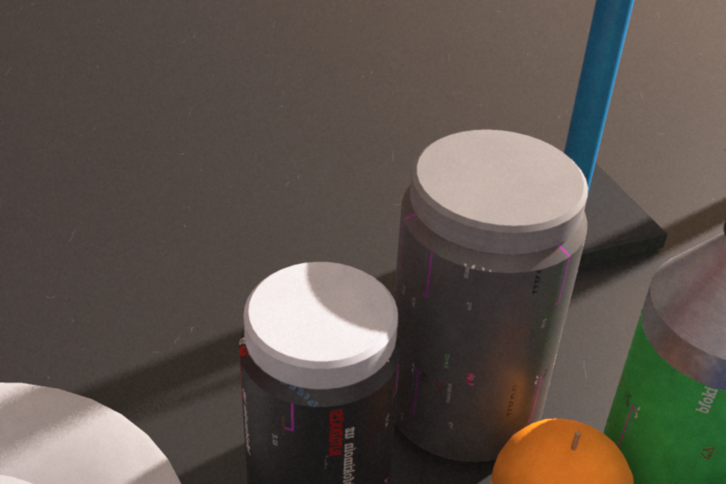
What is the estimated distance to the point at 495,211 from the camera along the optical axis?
1.209 feet

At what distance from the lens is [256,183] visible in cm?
62.8

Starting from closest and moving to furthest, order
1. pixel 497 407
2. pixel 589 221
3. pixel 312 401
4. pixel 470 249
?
pixel 312 401 → pixel 470 249 → pixel 497 407 → pixel 589 221

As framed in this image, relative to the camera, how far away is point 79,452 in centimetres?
43.5

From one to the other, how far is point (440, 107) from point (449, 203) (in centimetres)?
35.6

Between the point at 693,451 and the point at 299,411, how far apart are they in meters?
0.171

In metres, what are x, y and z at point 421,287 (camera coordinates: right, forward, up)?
(0.025, 0.395, -0.020)

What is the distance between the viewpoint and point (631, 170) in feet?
2.160

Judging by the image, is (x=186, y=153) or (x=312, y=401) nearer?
(x=312, y=401)

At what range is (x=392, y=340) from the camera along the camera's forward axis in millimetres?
356

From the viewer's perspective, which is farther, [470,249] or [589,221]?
[589,221]

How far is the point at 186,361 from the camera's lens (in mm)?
498

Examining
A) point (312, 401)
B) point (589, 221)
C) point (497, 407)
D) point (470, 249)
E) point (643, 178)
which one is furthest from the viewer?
point (643, 178)

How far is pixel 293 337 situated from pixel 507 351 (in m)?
0.102

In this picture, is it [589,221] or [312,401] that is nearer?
[312,401]

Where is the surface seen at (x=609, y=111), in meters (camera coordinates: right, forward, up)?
(0.193, 0.721, 0.102)

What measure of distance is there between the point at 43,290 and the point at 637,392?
1.103 feet

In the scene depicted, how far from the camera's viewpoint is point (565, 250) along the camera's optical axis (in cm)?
37.9

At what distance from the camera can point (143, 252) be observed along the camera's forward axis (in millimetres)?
567

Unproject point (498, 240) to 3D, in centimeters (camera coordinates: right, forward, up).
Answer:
(5.3, 36.4, 0.1)

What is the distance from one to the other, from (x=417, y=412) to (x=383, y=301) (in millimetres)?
95

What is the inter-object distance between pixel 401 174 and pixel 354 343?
309mm

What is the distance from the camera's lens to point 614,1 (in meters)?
0.507
